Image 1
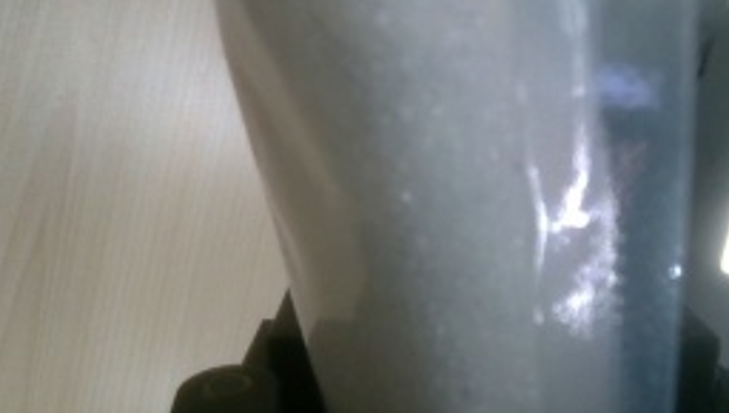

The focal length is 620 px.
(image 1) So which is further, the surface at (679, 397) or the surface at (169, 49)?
surface at (169, 49)

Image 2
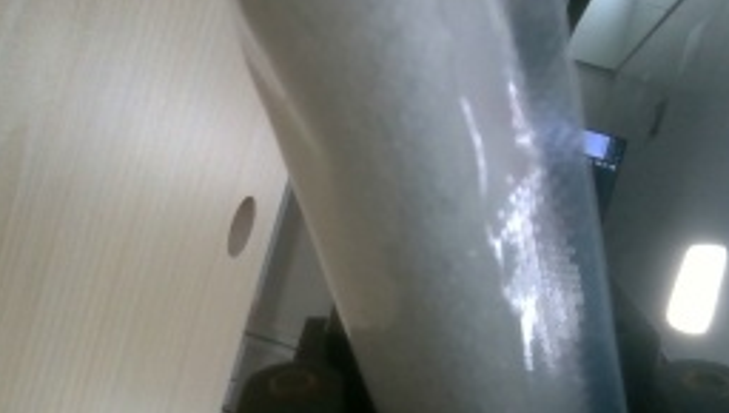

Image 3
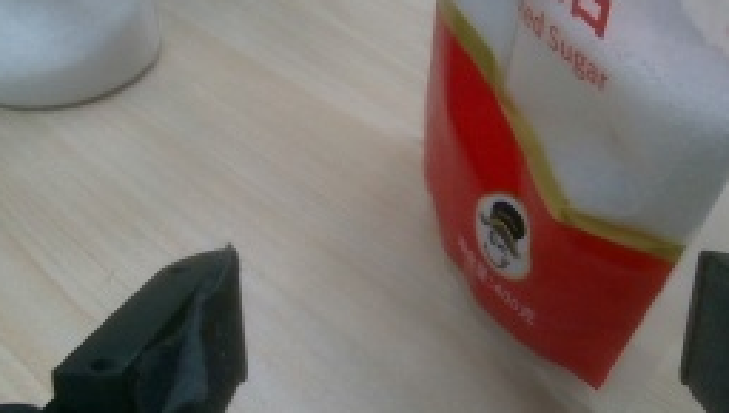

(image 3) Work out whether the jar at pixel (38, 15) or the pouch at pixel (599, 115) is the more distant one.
jar

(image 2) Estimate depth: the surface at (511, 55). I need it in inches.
2.5

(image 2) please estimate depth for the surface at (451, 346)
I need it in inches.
2.6

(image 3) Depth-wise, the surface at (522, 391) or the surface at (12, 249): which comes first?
surface at (522, 391)

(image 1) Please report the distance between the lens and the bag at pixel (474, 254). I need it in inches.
2.5

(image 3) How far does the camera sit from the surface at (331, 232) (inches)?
7.7

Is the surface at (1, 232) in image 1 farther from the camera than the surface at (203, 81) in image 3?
No.

